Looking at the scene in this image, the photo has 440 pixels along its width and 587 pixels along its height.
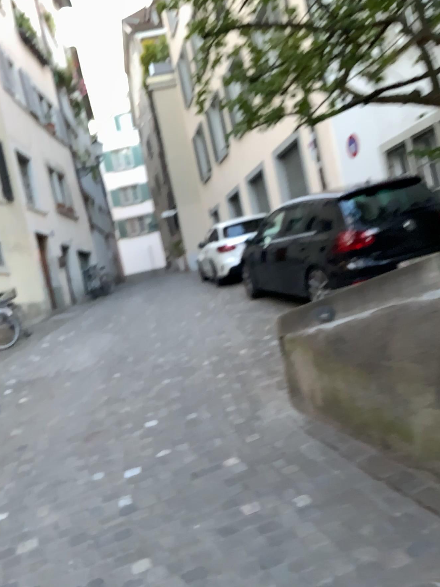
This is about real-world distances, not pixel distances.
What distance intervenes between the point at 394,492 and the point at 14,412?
11.3 ft

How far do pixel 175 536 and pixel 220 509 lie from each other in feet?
0.81

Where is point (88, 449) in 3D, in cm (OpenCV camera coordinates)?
(-87, 104, 351)

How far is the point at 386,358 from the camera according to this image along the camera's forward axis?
2626 millimetres

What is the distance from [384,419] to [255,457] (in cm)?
72

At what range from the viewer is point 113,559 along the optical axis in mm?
2310

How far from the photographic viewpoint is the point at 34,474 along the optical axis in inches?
131

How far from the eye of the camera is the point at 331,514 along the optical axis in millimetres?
2291

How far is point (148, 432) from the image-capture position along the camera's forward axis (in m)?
3.59

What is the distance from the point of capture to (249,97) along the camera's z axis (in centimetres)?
348

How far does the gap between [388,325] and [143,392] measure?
2469mm

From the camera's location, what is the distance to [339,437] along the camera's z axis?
9.61ft

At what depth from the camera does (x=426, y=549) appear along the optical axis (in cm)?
199

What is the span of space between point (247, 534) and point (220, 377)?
2127 mm

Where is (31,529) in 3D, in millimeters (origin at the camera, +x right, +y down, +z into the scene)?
(-958, 1200, 2693)

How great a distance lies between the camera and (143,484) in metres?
2.89

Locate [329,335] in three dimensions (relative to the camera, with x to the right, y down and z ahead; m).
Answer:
(0.62, 0.24, 3.05)

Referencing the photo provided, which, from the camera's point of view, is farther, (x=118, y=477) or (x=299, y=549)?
(x=118, y=477)

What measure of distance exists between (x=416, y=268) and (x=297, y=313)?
106cm
